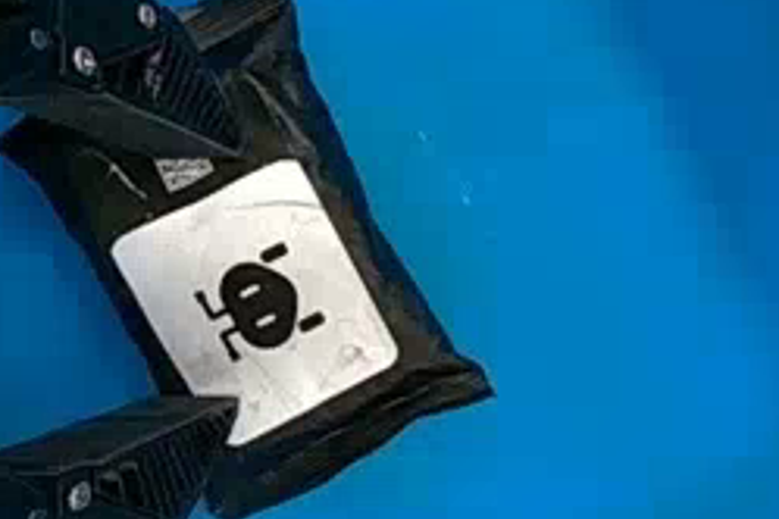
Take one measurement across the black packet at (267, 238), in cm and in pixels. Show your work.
Actual size ≈ 7.3 cm
Edge pixels: (124, 316), (361, 188)
Apparent size = √((361 - 124)² + (316 - 188)²) = 269 px
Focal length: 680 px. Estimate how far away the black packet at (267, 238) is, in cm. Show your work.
Depth = focal length · actual size / apparent size = 680 · 7.3 / 269 = 18.5 cm
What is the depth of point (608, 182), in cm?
23.0
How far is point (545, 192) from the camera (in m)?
0.23
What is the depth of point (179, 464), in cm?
13.8
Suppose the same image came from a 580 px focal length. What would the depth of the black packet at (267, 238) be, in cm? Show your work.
Depth = focal length · actual size / apparent size = 580 · 7.3 / 269 = 15.7 cm
